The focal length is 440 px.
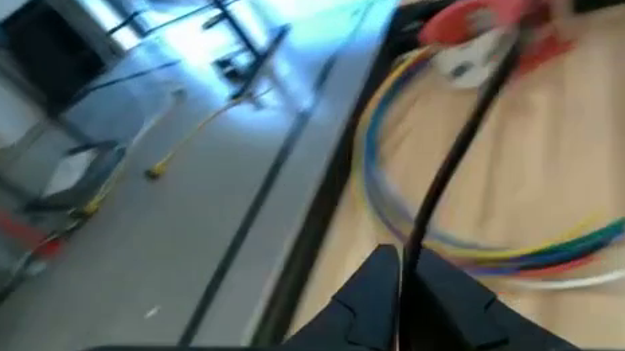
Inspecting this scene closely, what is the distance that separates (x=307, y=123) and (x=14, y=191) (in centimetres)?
208.7

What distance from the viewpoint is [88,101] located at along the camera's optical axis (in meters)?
4.18

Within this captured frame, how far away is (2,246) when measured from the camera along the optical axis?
2769 millimetres

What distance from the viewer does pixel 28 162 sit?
11.284 ft

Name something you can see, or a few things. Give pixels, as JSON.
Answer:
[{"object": "cords", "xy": [457, 162]}, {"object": "coloured wires", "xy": [508, 256]}]

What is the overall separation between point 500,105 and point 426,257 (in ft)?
1.15

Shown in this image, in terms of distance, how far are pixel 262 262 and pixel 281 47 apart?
1.74 meters

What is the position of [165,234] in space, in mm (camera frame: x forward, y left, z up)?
(2129, 692, -284)

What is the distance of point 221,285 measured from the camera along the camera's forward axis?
169.2 cm

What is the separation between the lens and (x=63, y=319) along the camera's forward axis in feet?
6.86

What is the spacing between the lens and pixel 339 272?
0.37 metres

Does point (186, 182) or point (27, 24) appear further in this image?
point (27, 24)

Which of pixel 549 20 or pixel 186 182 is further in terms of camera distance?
pixel 186 182

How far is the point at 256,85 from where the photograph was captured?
9.024 feet

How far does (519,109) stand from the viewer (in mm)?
382

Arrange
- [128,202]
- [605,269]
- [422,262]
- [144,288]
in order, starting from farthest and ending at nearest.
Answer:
[128,202]
[144,288]
[605,269]
[422,262]

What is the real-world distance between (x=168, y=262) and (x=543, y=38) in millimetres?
1849

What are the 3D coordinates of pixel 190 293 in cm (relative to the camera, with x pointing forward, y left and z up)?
(175.1, 48.0, -47.0)
